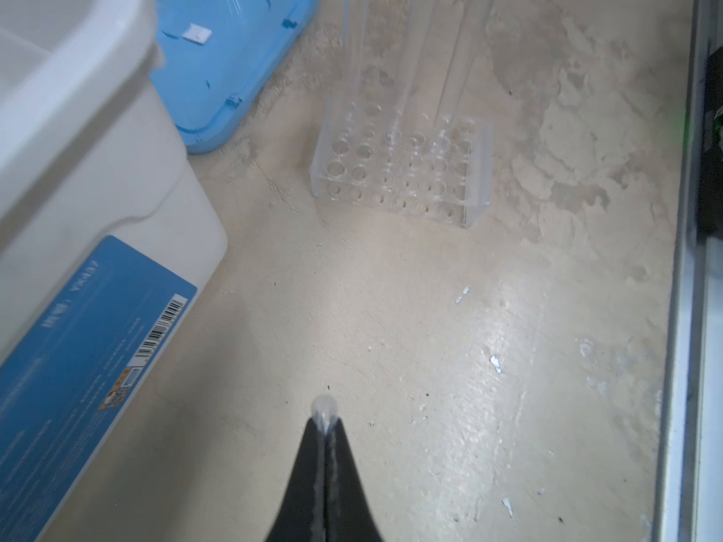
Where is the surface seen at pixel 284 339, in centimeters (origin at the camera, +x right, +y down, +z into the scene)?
(-5.9, 4.7, 22.1)

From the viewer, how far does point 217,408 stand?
0.204 metres

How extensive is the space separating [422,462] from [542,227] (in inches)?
7.65

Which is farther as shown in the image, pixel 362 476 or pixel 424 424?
pixel 424 424

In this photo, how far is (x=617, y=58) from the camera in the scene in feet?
1.077

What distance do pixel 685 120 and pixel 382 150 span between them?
0.278m

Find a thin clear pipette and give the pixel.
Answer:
(324, 406)

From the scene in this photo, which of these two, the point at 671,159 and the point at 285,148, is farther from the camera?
the point at 671,159

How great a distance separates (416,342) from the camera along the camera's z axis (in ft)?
0.755

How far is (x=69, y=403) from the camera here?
139 millimetres

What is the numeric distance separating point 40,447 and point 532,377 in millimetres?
292

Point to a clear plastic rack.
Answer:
(399, 165)

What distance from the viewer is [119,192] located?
110 millimetres

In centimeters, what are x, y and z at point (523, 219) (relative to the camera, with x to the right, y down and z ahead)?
(13.1, -4.1, 26.7)

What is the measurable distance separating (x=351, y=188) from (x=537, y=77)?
21.7 cm

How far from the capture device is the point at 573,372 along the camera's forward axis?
0.771ft

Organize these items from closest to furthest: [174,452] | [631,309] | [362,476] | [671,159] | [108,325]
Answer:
[362,476] < [108,325] < [174,452] < [631,309] < [671,159]

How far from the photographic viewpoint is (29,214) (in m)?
0.081

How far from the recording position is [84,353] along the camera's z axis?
133 mm
